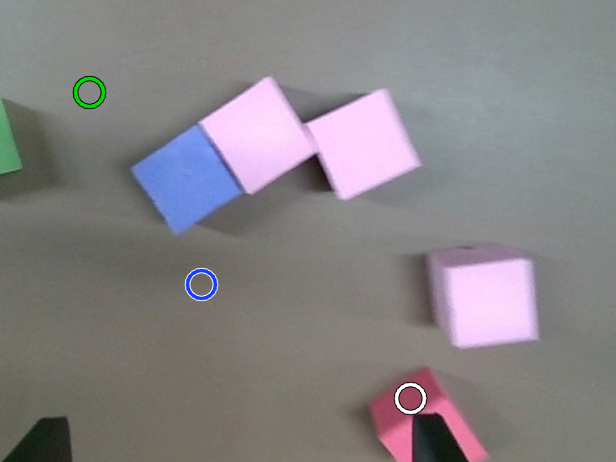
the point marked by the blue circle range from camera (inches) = 19.0
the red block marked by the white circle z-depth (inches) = 18.5
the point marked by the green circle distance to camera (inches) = 17.9
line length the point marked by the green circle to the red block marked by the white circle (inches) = 14.0
